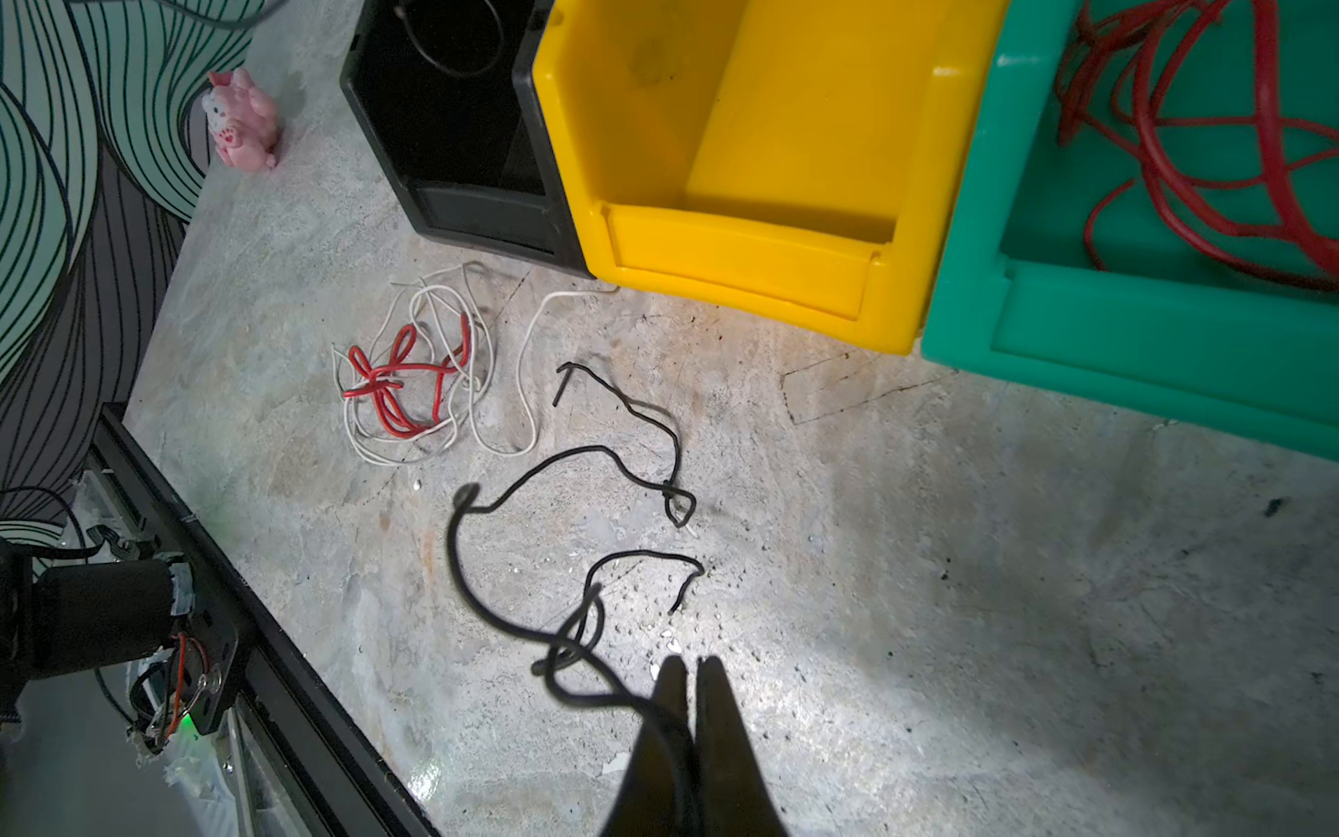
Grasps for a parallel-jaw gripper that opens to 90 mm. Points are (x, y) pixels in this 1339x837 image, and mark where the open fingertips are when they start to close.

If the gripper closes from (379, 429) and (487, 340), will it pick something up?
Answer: Yes

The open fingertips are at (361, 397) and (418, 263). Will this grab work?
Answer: No

